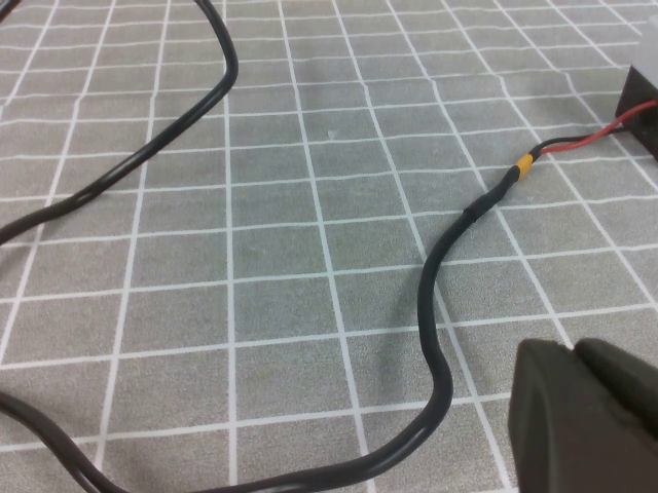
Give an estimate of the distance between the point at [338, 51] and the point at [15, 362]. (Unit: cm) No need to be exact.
31 cm
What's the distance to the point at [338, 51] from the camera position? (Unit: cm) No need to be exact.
47 cm
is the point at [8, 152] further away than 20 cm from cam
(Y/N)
Y
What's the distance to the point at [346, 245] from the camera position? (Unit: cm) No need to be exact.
32 cm
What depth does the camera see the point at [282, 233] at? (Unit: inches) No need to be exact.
13 in
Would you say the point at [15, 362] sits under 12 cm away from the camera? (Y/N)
N
